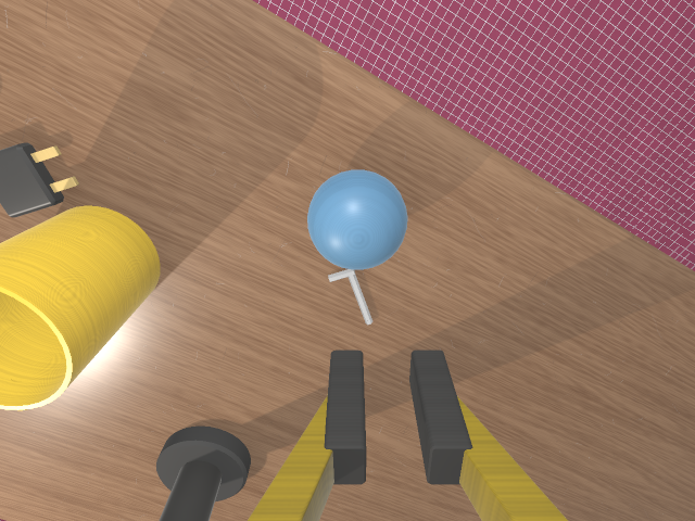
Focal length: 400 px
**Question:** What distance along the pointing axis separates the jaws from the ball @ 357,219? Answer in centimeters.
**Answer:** It's 12.0 centimeters.

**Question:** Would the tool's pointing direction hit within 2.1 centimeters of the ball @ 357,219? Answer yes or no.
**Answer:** Yes

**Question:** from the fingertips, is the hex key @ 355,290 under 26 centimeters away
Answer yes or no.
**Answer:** Yes

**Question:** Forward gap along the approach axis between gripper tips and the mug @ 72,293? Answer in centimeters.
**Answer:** 9.0 centimeters more.

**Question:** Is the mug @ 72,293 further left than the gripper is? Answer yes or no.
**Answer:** Yes

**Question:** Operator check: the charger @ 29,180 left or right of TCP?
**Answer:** That's left.

